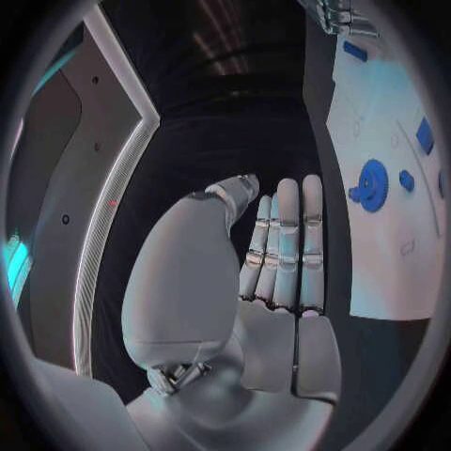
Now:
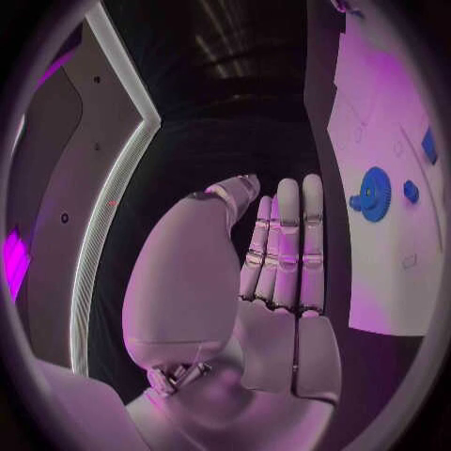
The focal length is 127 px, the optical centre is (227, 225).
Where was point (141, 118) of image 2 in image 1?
[140, 117]
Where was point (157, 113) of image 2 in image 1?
[156, 111]
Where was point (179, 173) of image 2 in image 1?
[179, 171]
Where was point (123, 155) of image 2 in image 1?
[122, 155]
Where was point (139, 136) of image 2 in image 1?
[138, 135]
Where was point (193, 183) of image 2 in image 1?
[192, 182]
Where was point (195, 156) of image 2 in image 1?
[195, 154]
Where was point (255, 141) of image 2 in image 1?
[254, 137]
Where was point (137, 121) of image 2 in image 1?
[136, 120]
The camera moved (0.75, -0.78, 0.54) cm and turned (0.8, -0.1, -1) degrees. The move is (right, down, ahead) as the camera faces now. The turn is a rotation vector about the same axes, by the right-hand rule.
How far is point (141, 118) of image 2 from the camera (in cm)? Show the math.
Match in image 1: (140, 117)
Lens distortion: too large to triangulate
Estimated depth ≈ 116.3 cm
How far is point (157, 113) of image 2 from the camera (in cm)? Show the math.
Match in image 1: (156, 111)
Lens distortion: too large to triangulate
Estimated depth ≈ 125.9 cm
